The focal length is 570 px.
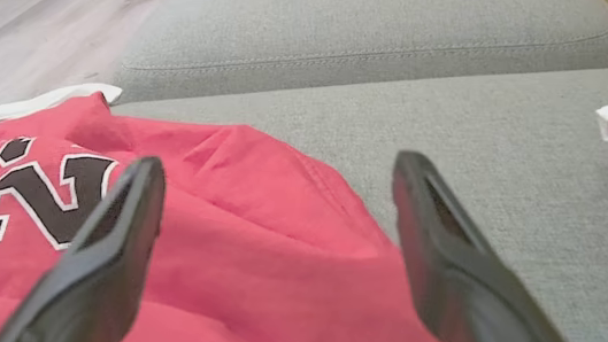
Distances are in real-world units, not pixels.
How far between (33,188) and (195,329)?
11.5 cm

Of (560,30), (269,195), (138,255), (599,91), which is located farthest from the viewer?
(560,30)

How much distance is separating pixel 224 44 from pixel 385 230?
1.285ft

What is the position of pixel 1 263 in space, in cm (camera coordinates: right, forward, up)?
(-13.0, 23.9, -4.0)

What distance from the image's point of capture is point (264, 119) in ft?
1.201

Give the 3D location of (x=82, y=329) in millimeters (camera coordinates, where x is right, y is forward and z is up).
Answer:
(-30, 76, -21)

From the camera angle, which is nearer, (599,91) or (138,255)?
(138,255)

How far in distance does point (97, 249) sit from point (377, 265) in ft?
0.414

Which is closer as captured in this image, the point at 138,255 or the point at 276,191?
the point at 138,255

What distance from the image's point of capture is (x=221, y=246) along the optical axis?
204mm

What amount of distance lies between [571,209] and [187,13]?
0.508 meters

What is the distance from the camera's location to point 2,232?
0.813 ft

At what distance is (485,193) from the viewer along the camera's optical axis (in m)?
0.273

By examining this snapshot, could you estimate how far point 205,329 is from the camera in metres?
0.197

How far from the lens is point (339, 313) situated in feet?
0.629

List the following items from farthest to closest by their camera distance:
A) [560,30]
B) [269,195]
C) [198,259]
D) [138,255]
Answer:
1. [560,30]
2. [269,195]
3. [198,259]
4. [138,255]

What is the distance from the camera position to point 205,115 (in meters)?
0.387

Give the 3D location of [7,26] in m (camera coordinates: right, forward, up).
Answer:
(-1.062, 1.939, 0.515)

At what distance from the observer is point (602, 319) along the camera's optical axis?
8.27 inches

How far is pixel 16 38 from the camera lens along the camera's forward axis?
1.810m

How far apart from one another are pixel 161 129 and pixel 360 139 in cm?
11.5

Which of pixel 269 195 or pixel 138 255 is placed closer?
pixel 138 255

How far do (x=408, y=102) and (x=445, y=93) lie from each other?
30mm
